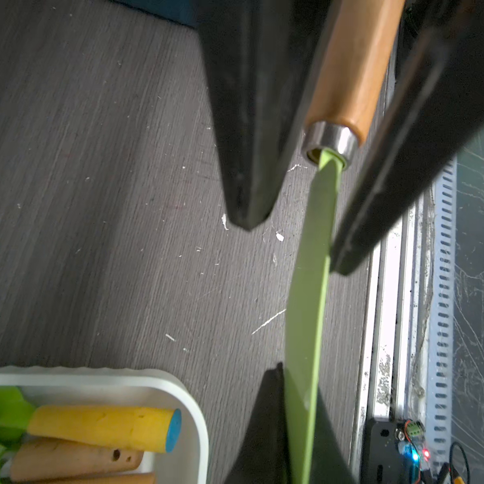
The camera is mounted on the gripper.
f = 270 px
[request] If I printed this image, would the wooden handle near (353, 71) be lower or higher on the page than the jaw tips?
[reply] higher
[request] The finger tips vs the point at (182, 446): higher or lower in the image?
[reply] higher
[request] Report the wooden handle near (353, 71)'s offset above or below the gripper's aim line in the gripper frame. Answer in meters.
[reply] up by 0.092 meters
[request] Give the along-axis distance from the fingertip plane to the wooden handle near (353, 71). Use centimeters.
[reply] ~3.3 centimeters
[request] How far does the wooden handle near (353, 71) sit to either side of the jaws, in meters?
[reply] right by 0.022 meters
